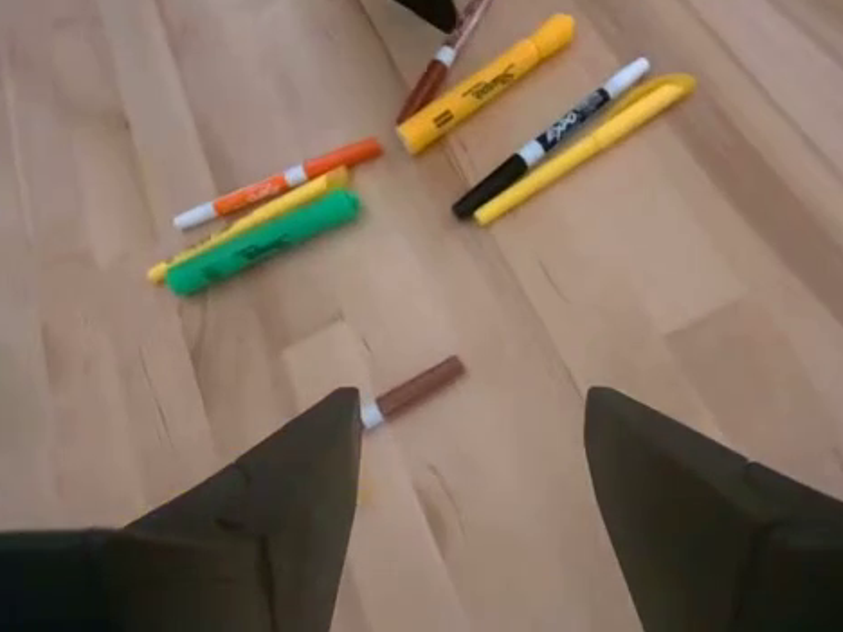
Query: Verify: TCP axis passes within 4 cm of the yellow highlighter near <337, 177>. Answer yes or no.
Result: No
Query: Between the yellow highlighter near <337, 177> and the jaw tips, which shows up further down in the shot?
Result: The jaw tips are further down in the shot.
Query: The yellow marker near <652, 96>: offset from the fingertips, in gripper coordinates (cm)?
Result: The TCP reaches the yellow marker near <652, 96> after a tool-frame translation of 11.2 cm to the right, 5.5 cm up and 23.5 cm forward.
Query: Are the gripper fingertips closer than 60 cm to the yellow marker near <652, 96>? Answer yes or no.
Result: Yes
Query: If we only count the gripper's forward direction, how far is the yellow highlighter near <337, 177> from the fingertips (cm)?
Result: In the pointing direction, the distance still to close between the jaws and the yellow highlighter near <337, 177> is 25.3 cm.
